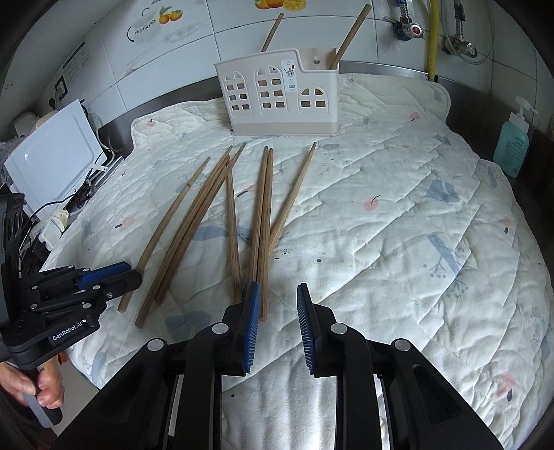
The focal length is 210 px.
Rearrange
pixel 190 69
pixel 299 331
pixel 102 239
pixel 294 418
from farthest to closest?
pixel 190 69 → pixel 102 239 → pixel 299 331 → pixel 294 418

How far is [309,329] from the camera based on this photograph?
82mm

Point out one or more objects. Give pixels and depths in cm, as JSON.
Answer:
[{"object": "holder", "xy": [277, 93], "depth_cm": 26.7}]

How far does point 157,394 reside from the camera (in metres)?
0.046

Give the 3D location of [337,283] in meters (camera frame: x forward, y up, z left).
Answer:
(0.142, -0.033, -0.042)

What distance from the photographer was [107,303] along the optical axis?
15.8cm

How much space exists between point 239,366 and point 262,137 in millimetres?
330

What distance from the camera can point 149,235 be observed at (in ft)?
0.694

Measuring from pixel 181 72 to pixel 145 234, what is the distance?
1.360 feet

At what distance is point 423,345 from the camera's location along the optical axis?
0.099 metres

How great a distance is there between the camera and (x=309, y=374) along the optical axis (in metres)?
0.106

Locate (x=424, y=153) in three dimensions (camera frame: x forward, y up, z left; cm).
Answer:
(23.7, 11.9, -21.4)

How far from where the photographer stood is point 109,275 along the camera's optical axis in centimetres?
15.3

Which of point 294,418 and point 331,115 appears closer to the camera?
point 294,418

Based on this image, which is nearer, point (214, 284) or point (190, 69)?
point (214, 284)

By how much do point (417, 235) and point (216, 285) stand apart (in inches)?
6.74

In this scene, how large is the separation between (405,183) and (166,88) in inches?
21.85

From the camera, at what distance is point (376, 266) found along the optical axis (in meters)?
0.145
